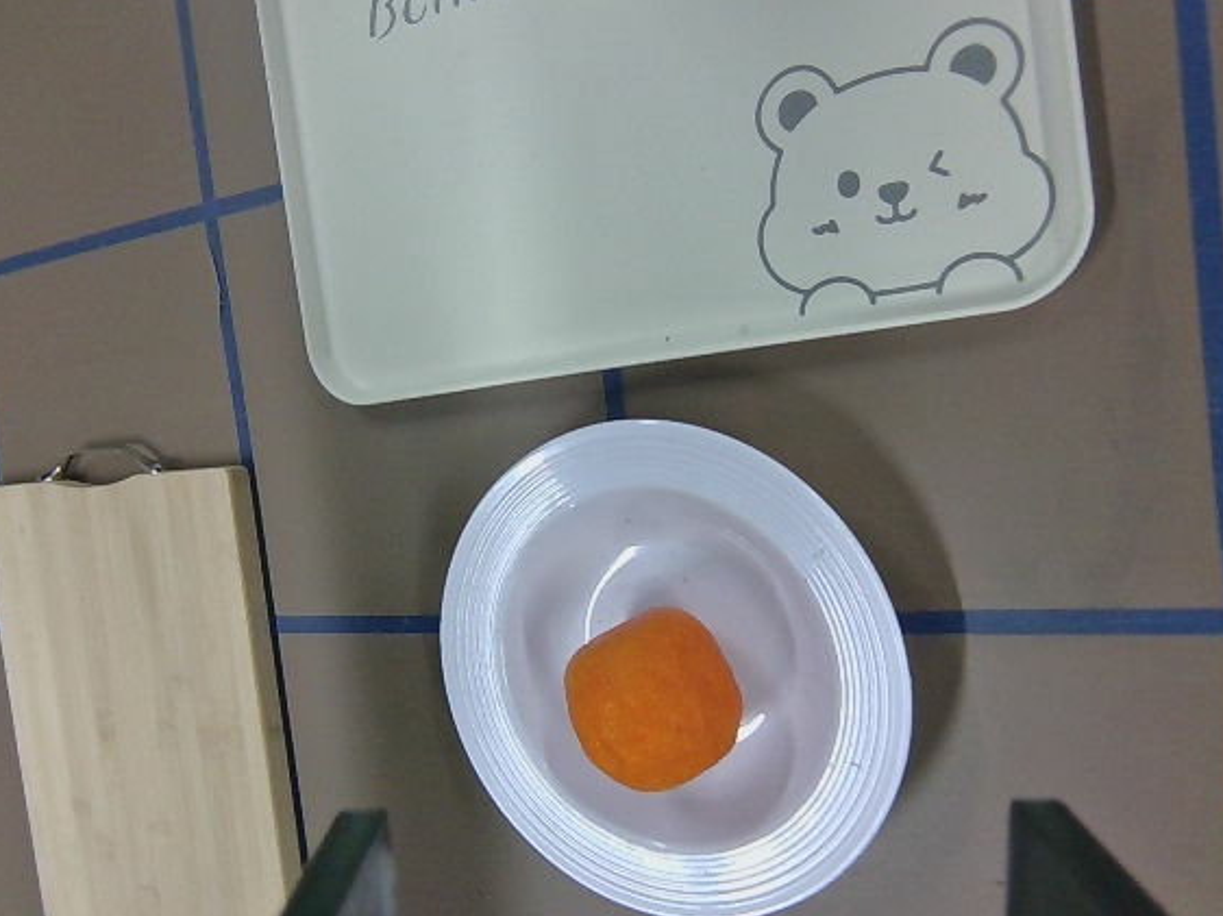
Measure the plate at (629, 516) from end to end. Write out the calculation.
Real span ≈ 22.2 cm
Edge pixels: (559, 437), (791, 903)
Span in pixels = sqrt((791 - 559)^2 + (903 - 437)^2) = 521 px
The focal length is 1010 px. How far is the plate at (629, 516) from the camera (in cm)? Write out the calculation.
Depth = focal length * real span / span in pixels = 1010 * 22.2 / 521 = 43.0 cm
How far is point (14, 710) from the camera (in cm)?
69.3
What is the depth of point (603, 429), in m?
0.439
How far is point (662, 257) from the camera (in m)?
0.453
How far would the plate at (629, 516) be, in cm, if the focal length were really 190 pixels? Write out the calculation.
Depth = focal length * real span / span in pixels = 190 * 22.2 / 521 = 8.1 cm
